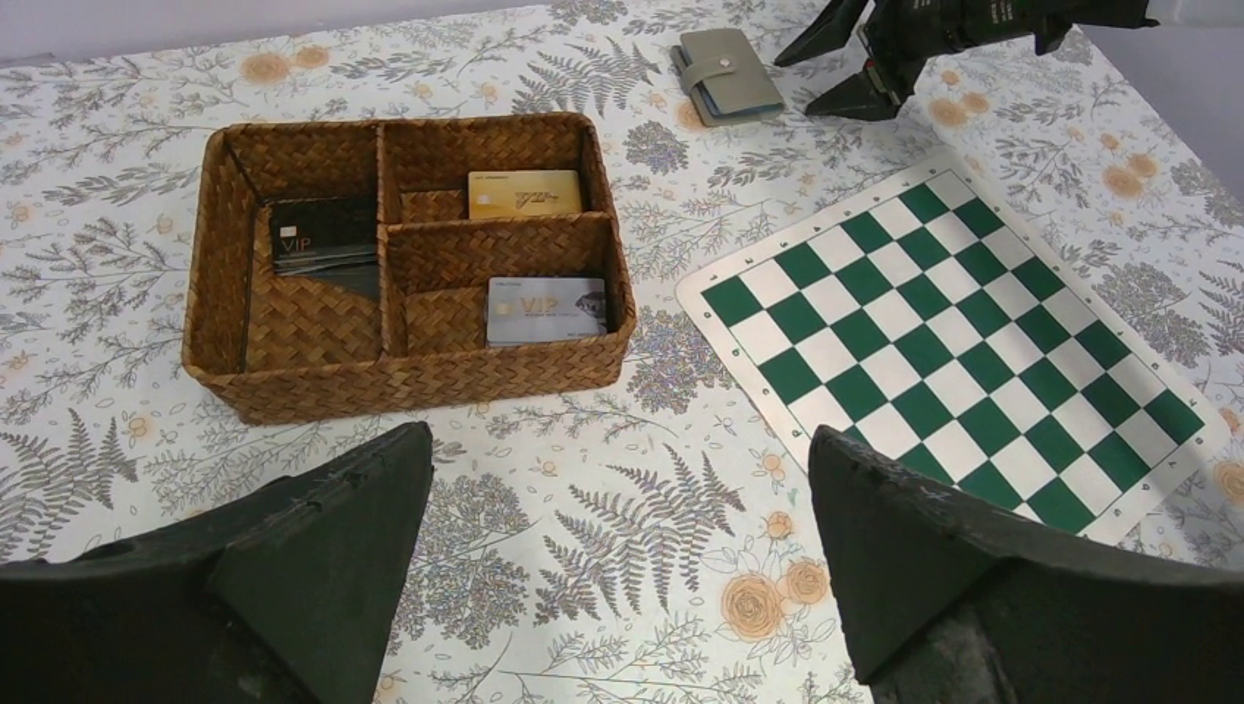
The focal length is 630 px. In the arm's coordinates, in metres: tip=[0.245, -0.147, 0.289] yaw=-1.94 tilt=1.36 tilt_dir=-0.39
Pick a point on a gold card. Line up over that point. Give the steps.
Gold card: at (511, 194)
Spot straight below the gripper: (565, 593)
Offset right in the picture ≈ -0.057 m
Offset up in the picture ≈ 0.287 m
Picture right, in the arm's axes = (cos(yaw), sin(yaw)) = (cos(-1.94), sin(-1.94)) = (-0.361, -0.933)
Picture up, in the arm's axes = (-sin(yaw), cos(yaw)) = (0.933, -0.361)
Move = offset right × picture right + offset up × picture up = -0.057 × (-0.361, -0.933) + 0.287 × (0.933, -0.361) = (0.288, -0.050) m
Goal = tip + move = (0.245, -0.147) + (0.288, -0.050) = (0.533, -0.197) m
Length of the move = √(0.288² + (-0.050)²) = 0.292 m
Already lined up (within 0.02 m)? 0.292 ≥ 0.02, so no
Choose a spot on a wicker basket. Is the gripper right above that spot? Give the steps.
Wicker basket: at (308, 341)
Spot straight below the gripper: (565, 593)
Offset right in the picture ≈ -0.188 m
Offset up in the picture ≈ 0.162 m
Picture right, in the arm's axes = (cos(yaw), sin(yaw)) = (cos(-1.94), sin(-1.94)) = (-0.361, -0.933)
Picture up, in the arm's axes = (-sin(yaw), cos(yaw)) = (0.933, -0.361)
Move = offset right × picture right + offset up × picture up = -0.188 × (-0.361, -0.933) + 0.162 × (0.933, -0.361) = (0.219, 0.117) m
Goal = tip + move = (0.245, -0.147) + (0.219, 0.117) = (0.464, -0.030) m
Length of the move = √(0.219² + 0.117²) = 0.248 m
Lined up (within 0.02 m)? 0.248 ≥ 0.02, so no
